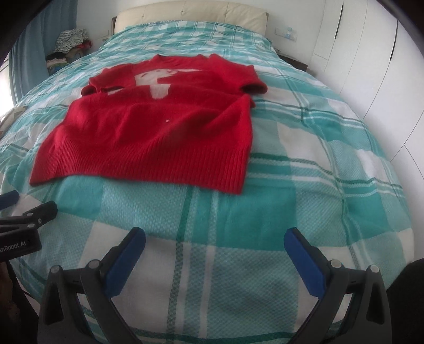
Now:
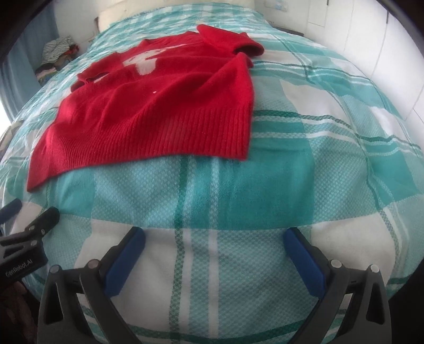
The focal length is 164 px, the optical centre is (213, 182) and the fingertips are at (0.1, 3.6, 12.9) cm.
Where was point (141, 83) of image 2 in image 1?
[153, 107]
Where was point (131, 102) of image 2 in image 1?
[144, 125]
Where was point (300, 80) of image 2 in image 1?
[295, 122]
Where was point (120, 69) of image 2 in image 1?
[134, 87]
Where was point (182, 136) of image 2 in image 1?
[190, 168]
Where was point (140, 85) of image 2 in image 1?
[152, 108]
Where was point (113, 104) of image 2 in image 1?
[127, 123]
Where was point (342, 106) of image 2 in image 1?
[327, 152]
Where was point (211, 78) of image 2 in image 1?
[217, 118]
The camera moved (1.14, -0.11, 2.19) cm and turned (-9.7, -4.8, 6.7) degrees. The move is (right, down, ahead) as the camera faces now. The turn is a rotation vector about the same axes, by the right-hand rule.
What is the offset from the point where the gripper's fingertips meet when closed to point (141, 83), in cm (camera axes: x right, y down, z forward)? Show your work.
In image 1: (153, 107)
Lens distortion: too large to triangulate
Depth ≈ 15.3 cm
Right of the camera ≈ -8.6 cm
Down from the camera ≈ -11.6 cm
Offset = (right, down, depth) - fingertips = (-8.6, -11.6, 15.3) - (0.1, 3.6, 12.9) = (-8.7, -15.2, 2.4) cm
Is that point where the fingertips would close? no
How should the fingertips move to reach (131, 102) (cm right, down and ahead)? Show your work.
In image 1: (144, 125)
Lens distortion: too large to triangulate
Depth ≈ 13.9 cm
Right of the camera ≈ -8.6 cm
Down from the camera ≈ -8.3 cm
Offset = (right, down, depth) - fingertips = (-8.6, -8.3, 13.9) - (0.1, 3.6, 12.9) = (-8.7, -11.9, 1.0) cm
Is that point where the fingertips would close? no
